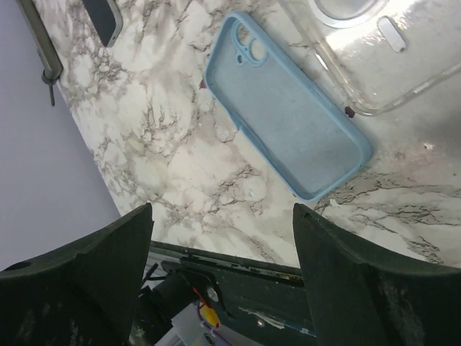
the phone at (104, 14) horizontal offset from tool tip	15 centimeters to the left.
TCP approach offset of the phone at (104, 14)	30 centimeters.
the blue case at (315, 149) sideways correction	7 centimeters to the right.
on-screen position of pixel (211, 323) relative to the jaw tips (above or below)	Below.
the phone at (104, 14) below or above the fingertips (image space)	Above.
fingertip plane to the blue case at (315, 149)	7 centimeters.
